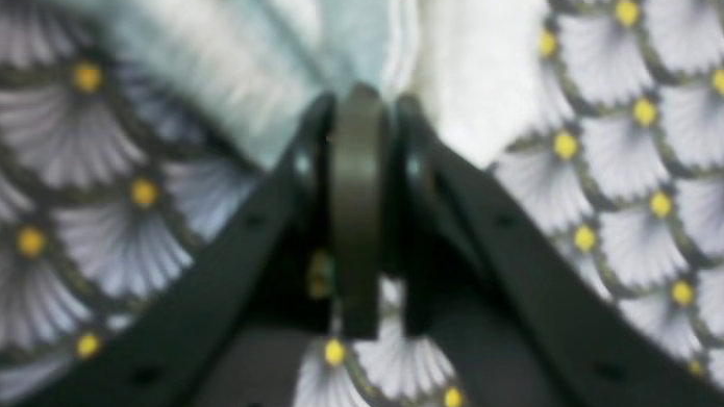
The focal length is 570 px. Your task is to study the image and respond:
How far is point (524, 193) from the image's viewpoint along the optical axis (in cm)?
15.7

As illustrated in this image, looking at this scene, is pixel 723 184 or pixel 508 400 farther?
pixel 723 184

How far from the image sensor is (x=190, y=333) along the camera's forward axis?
0.210ft

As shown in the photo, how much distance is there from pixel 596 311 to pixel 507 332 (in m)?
0.011

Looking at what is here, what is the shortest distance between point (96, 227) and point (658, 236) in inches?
6.11

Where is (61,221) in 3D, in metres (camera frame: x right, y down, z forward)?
(-0.069, 0.004, 0.134)

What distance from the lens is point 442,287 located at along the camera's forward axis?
0.294ft

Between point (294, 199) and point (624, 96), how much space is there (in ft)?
0.371

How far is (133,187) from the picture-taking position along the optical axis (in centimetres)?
13.5

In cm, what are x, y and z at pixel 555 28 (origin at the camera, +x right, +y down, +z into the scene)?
(5.2, -4.7, 14.9)

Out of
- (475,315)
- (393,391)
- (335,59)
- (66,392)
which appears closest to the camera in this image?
(66,392)

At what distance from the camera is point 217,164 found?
13.8 centimetres

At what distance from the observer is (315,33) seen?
4.74 inches

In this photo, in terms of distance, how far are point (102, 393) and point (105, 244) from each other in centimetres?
8.9

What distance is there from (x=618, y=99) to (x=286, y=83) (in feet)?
0.311

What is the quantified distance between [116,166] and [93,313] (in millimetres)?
36

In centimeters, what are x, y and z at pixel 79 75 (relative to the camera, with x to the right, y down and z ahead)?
(-6.2, -2.9, 12.8)

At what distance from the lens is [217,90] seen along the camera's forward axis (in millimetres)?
122

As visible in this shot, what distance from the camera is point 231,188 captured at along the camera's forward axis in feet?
0.457

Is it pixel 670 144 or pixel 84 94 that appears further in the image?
pixel 670 144

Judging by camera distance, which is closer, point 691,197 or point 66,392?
point 66,392

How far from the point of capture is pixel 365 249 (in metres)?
0.093

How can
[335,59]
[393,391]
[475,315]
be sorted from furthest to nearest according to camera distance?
[393,391] > [335,59] > [475,315]
